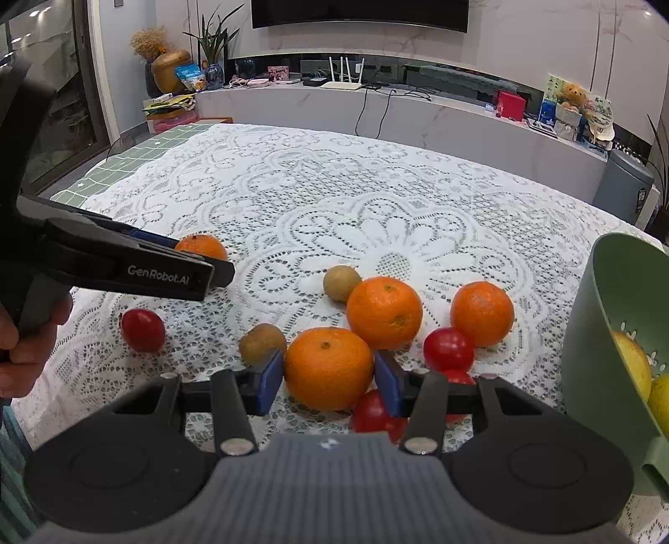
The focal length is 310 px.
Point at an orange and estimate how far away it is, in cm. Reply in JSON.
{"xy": [328, 367], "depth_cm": 14.5}
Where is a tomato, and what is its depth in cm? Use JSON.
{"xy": [142, 329], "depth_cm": 17.5}
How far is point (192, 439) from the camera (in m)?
0.148
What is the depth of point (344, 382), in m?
0.144
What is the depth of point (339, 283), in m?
0.209
